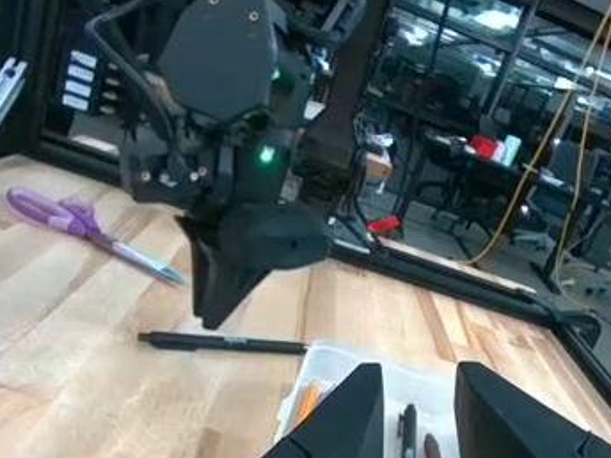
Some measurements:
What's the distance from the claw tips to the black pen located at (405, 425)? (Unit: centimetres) 34.4 cm
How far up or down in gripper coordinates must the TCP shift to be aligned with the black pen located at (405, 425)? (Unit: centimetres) 19.4 cm down
